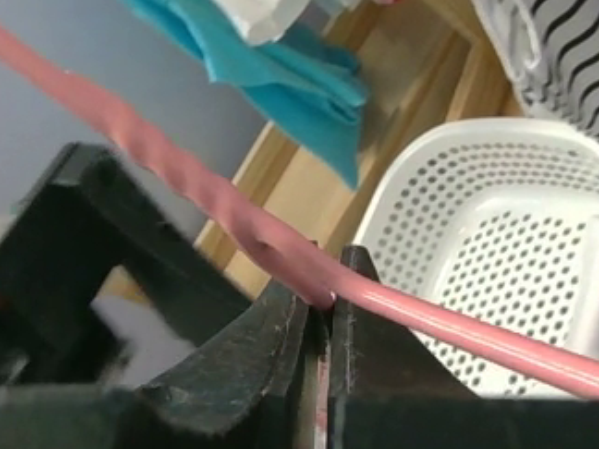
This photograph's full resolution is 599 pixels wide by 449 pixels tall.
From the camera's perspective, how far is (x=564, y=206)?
557mm

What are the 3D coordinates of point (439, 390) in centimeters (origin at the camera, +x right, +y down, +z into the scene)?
(1.5, 1.7, 7.6)

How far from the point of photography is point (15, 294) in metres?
0.244

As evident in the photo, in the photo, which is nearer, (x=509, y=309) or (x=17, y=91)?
(x=509, y=309)

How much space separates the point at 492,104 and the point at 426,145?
96mm

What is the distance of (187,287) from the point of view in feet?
0.905

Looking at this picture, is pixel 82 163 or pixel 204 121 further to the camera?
pixel 204 121

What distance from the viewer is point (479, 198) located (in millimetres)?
628

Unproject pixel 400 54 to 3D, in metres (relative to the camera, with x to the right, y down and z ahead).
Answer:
(0.109, -0.184, 0.772)

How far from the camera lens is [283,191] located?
2.921 ft

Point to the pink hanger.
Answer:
(527, 353)

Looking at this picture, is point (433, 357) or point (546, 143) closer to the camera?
point (433, 357)

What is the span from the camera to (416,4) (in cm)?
78.7

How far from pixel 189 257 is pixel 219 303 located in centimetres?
2.0

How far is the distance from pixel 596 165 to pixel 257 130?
0.535m

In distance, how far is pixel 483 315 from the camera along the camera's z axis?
0.582 metres

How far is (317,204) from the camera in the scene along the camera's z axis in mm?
824

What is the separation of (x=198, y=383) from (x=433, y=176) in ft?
1.833
